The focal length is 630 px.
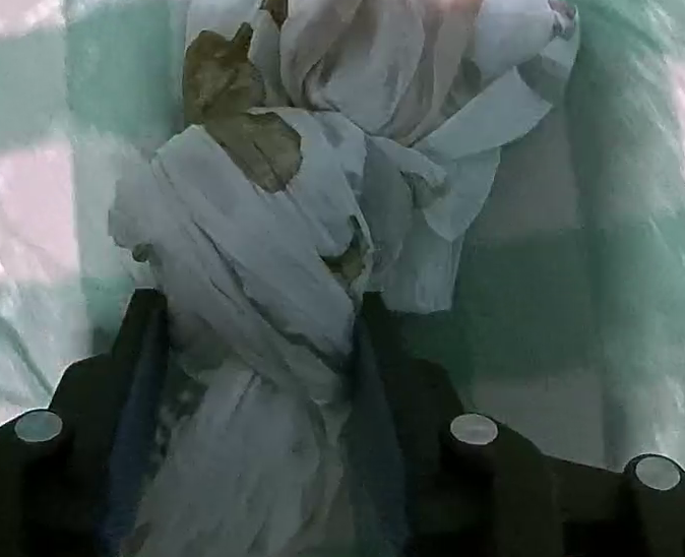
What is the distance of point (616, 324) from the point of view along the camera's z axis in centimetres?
13.6

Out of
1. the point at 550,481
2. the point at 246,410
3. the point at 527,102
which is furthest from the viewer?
the point at 527,102

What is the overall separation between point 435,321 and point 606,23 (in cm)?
8.1

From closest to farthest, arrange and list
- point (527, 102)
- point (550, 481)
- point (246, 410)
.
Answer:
point (550, 481) < point (246, 410) < point (527, 102)

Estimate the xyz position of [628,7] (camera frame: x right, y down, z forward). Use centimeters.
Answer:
(7.3, -6.2, 13.2)

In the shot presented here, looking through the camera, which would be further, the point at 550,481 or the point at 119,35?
the point at 119,35

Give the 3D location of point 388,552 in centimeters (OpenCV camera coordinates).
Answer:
(1.2, 6.5, 13.9)

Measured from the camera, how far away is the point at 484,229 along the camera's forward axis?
5.46 inches

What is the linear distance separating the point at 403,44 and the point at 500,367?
7.4 centimetres

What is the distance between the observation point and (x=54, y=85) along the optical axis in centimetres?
14.2

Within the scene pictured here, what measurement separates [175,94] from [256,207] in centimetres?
5.8

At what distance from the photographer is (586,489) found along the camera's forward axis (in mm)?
80

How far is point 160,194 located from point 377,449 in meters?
0.054

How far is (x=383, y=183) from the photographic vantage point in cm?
11.4

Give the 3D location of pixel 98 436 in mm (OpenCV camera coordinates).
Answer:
(-32, 23, 79)

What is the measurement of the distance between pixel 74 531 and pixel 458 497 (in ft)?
0.154

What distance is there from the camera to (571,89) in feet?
0.445

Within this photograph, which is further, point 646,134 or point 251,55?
point 646,134

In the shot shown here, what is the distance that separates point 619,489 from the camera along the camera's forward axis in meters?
0.079

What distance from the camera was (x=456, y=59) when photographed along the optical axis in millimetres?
112

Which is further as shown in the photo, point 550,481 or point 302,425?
point 302,425

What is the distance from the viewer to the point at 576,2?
0.133 meters
